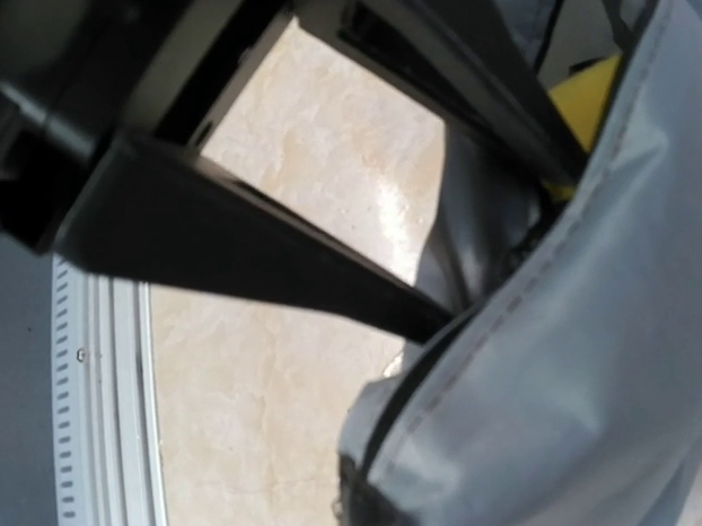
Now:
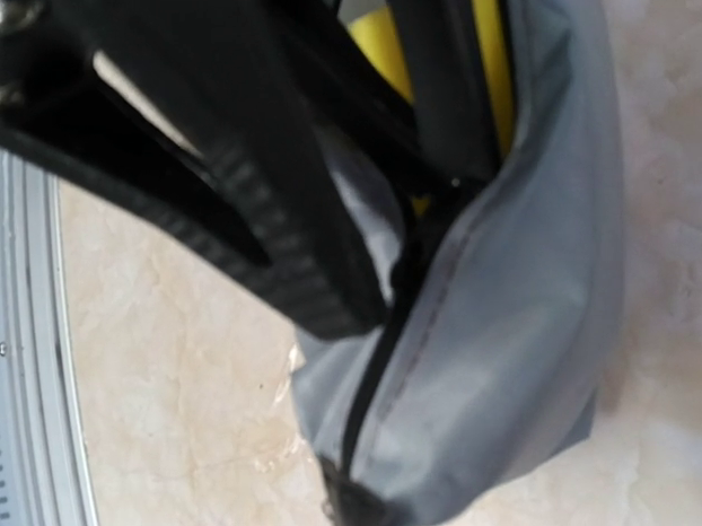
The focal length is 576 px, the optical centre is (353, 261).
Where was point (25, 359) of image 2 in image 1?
[103, 366]
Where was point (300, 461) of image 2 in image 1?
hidden
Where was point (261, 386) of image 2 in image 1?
[348, 410]
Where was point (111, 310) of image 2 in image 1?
[197, 327]
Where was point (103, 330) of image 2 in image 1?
[188, 345]
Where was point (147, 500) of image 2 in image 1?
[221, 511]
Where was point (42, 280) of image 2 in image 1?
[126, 292]
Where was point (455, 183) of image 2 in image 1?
moved
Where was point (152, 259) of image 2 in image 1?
hidden
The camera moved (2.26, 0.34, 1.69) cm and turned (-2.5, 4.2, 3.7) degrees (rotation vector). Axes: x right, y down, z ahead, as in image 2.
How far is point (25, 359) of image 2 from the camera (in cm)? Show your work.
Match in image 1: (103, 366)
Lens distortion: too large to triangulate
Estimated depth: about 35.1 cm
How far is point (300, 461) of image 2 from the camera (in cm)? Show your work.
Match in image 1: hidden, so can't triangulate
Estimated depth: about 23.1 cm
